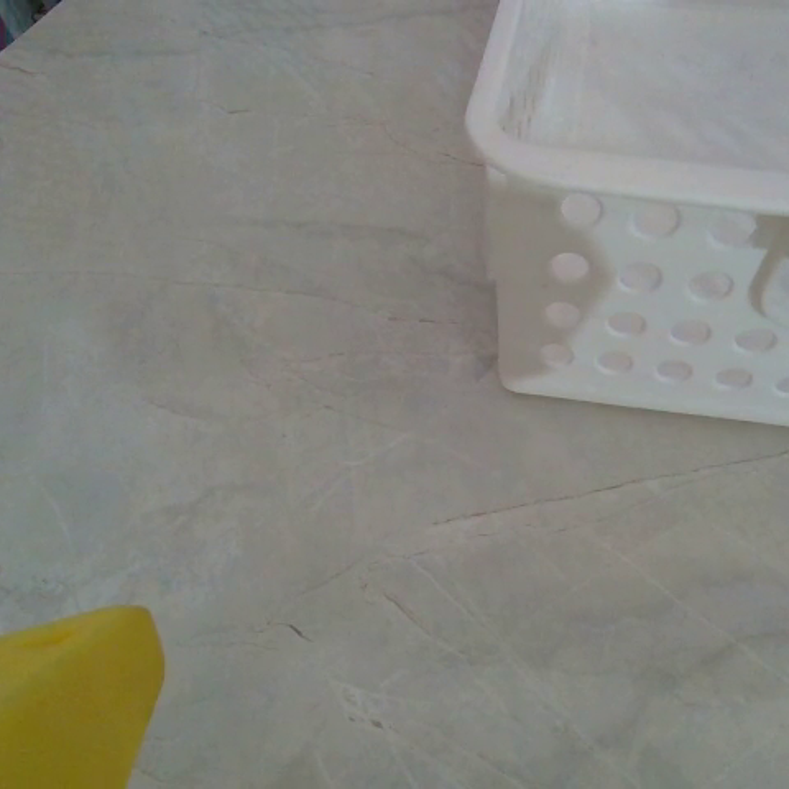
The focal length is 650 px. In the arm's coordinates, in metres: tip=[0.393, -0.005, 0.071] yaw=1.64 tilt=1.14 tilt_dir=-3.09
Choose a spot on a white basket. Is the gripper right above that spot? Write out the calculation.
White basket: at (663, 140)
Going straight down, the gripper lands at: (475, 727)
Offset right in the image ~ 0.076 m
Offset up in the image ~ 0.209 m
Image right, in the arm's axes = (cos(yaw), sin(yaw)) = (cos(1.64), sin(1.64)) = (-0.069, 0.998)
Image up, in the arm's axes = (-sin(yaw), cos(yaw)) = (-0.998, -0.069)
Move = offset right * image right + offset up * image up = 0.076 * (-0.069, 0.998) + 0.209 * (-0.998, -0.069) = (-0.214, 0.061) m
Goal = tip + move = (0.393, -0.005) + (-0.214, 0.061) = (0.179, 0.056) m
Length of the move = sqrt((-0.214)**2 + 0.061**2) = 0.223 m
Lined up (within 0.02 m)? 0.223 >= 0.02, so no
